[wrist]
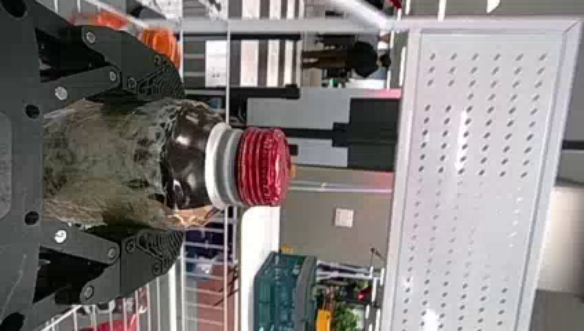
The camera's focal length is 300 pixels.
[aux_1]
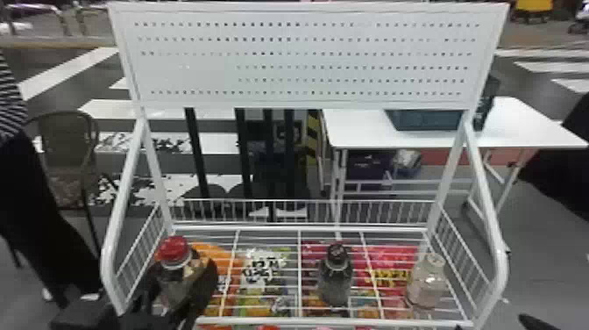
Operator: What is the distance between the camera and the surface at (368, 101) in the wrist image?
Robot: ~5 feet
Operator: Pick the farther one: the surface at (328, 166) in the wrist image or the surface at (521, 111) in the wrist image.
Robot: The surface at (328, 166) in the wrist image
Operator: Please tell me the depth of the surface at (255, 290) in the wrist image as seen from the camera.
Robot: ~4 feet
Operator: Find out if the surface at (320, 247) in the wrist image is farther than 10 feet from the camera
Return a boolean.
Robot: False
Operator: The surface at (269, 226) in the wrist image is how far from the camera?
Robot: ~5 feet
